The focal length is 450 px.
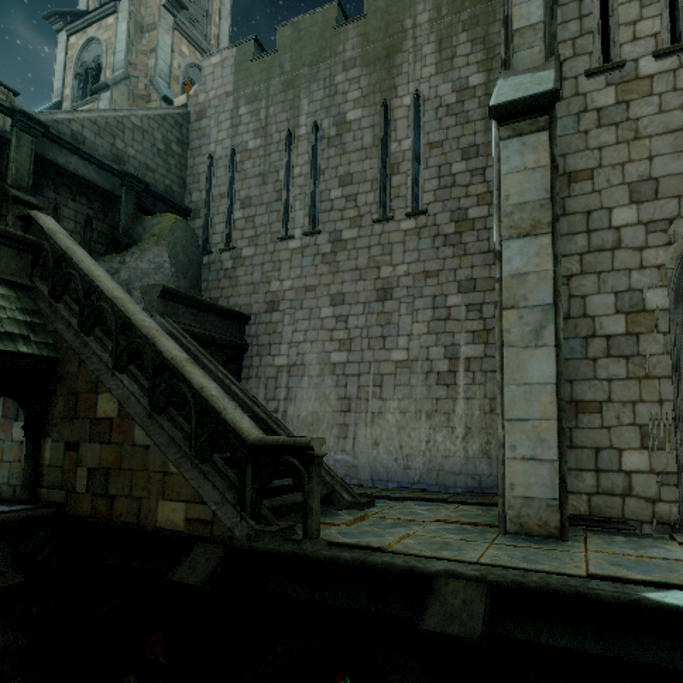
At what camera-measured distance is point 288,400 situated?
1248 centimetres

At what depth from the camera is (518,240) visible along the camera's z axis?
21.0 ft

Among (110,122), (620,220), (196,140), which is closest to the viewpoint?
(620,220)

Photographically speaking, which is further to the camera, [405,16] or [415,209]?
[405,16]

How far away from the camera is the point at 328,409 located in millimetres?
11787

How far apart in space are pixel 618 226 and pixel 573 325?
1635 mm

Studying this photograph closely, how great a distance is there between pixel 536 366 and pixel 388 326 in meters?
5.94

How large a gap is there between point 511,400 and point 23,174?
12487 mm

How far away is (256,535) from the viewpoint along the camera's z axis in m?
5.61

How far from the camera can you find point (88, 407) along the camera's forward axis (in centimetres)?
741

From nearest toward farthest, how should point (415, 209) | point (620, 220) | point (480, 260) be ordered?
point (620, 220), point (480, 260), point (415, 209)

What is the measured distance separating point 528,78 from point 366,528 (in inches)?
279

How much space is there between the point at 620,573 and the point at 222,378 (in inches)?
311

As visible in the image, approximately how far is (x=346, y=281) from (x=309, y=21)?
29.0 feet

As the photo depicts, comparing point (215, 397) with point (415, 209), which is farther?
point (415, 209)

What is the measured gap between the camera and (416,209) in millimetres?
12557

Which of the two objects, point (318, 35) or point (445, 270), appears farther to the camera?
point (318, 35)

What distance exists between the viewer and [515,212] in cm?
650

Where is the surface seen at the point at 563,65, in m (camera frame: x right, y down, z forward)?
(3.72, -4.54, 7.65)

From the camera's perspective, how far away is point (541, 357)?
19.5ft

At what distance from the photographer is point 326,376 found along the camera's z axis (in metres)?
12.1

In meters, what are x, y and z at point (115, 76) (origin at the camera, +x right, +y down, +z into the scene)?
(-8.97, -10.49, 20.23)

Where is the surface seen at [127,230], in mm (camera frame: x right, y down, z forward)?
(-6205, -3163, 14314)
